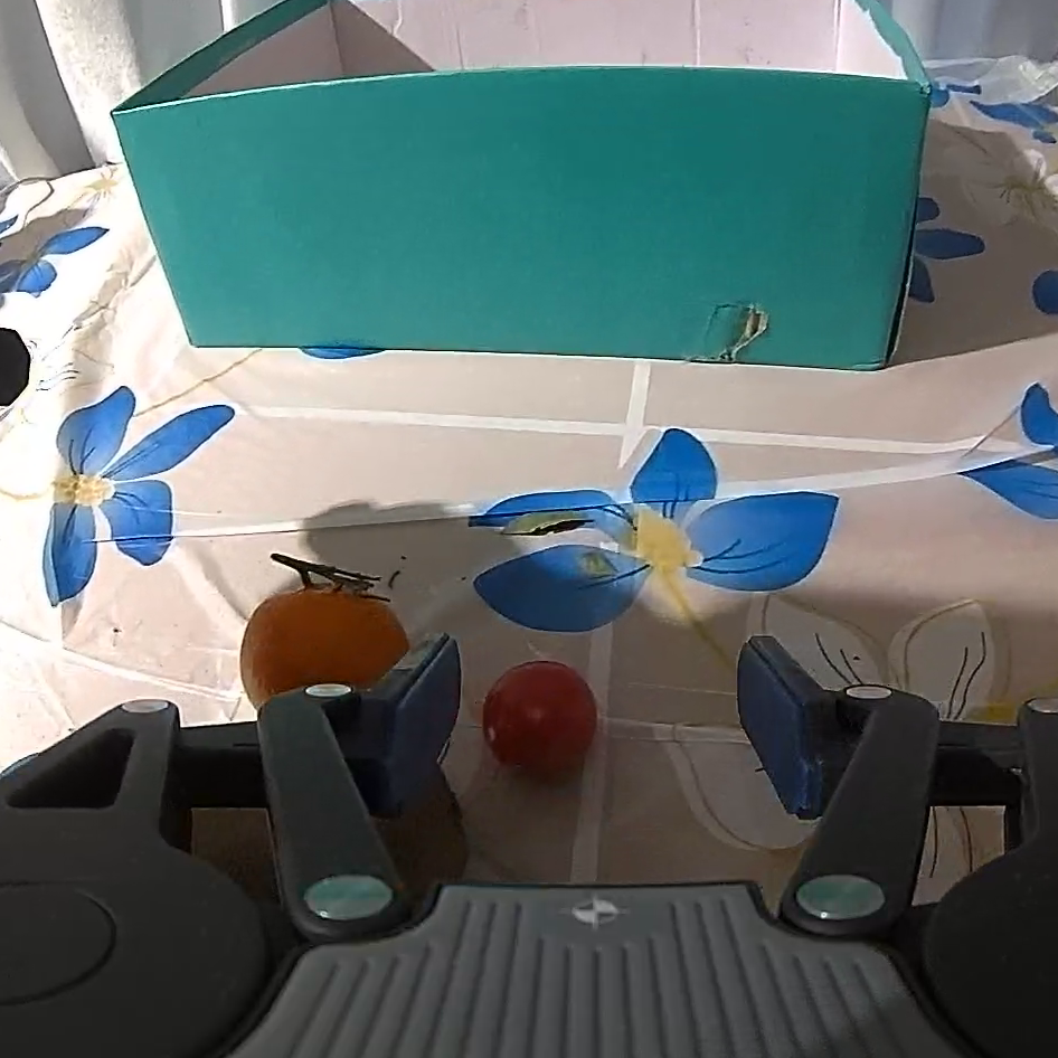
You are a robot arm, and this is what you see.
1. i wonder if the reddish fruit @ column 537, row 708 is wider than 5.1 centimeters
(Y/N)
N.
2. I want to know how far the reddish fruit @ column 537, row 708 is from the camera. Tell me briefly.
Maybe 17.9 centimeters.
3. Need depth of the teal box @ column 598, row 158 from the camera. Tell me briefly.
24.6 centimeters or so.
